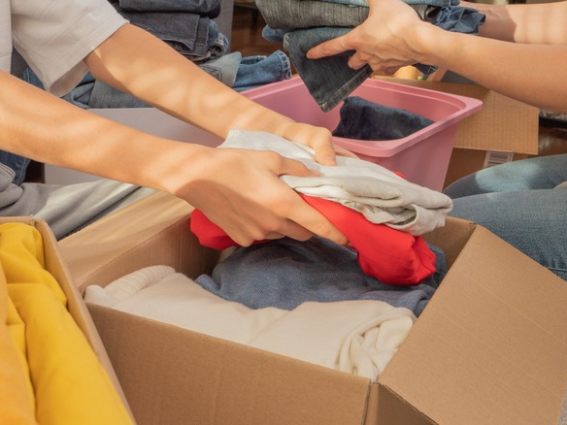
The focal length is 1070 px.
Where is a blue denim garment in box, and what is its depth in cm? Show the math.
Location: (310, 277)
Endpoints: (201, 275), (438, 282)
Apparent size = √((438 − 201)² + (282 − 275)²) = 237 px
Real size ≈ 24.4 cm
Distance from the camera = focal length × real size / apparent size = 1070 × 24.4 / 237 = 110.2 cm
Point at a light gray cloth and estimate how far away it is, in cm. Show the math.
Location: (355, 184)
Endpoints: (227, 136), (445, 219)
Apparent size = √((445 − 227)² + (219 − 136)²) = 233 px
Real size ≈ 22.6 cm
Distance from the camera = focal length × real size / apparent size = 1070 × 22.6 / 233 = 103.8 cm
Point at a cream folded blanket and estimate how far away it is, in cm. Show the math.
Location: (268, 327)
Endpoints: (87, 289), (399, 344)
Apparent size = √((399 − 87)² + (344 − 289)²) = 317 px
Real size ≈ 28.9 cm
Distance from the camera = focal length × real size / apparent size = 1070 × 28.9 / 317 = 97.5 cm
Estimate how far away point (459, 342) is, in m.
0.900
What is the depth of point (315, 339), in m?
0.942
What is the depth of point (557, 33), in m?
1.599
